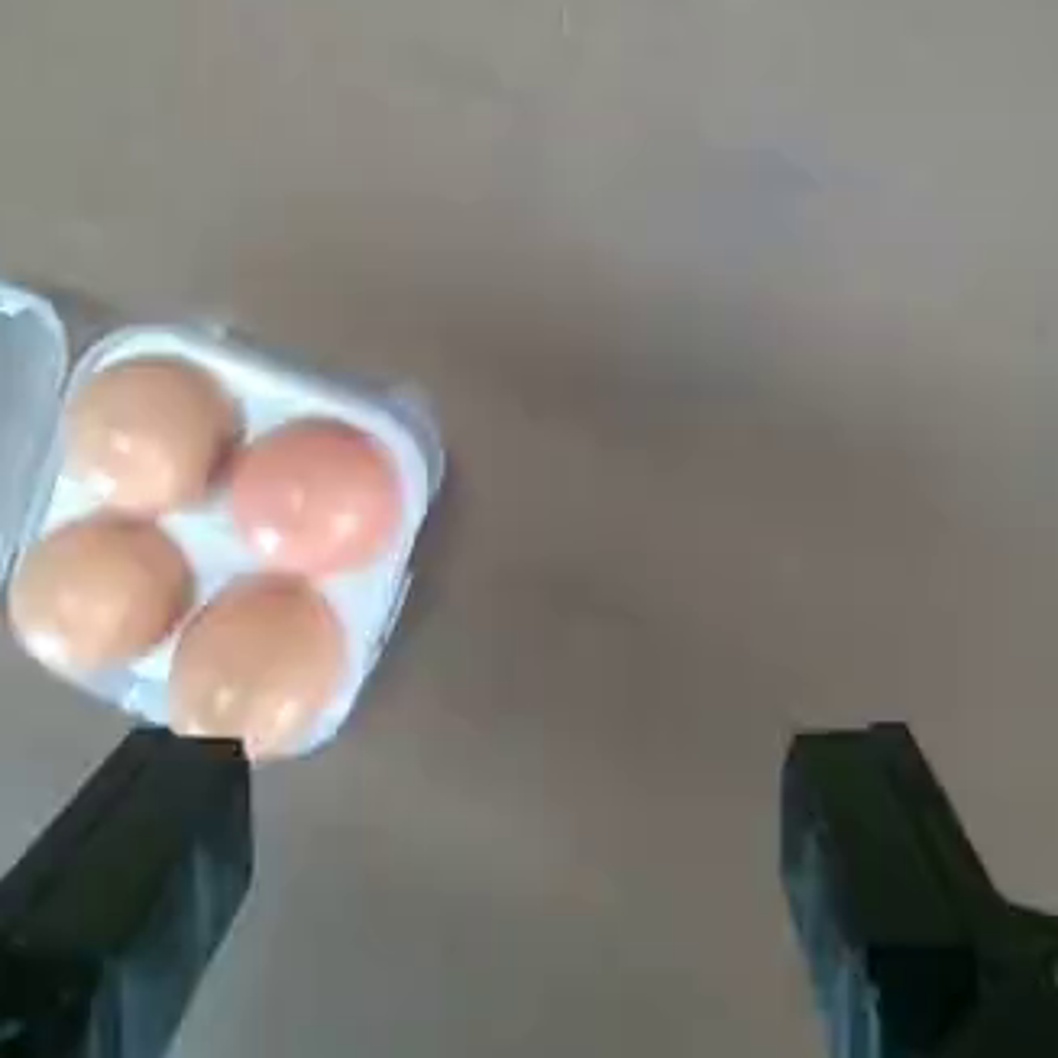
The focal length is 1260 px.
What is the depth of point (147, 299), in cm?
36.4
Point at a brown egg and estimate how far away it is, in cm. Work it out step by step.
Pixel: (101, 590)
Edge pixels: (65, 526), (132, 659)
Size in the image = sqrt((132 - 65)^2 + (659 - 526)^2) = 149 px
Physical size: about 3.9 cm
Distance = focal length * physical size / size in the image = 1260 * 3.9 / 149 = 33.0 cm
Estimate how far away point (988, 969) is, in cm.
9.1
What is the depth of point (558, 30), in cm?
34.4
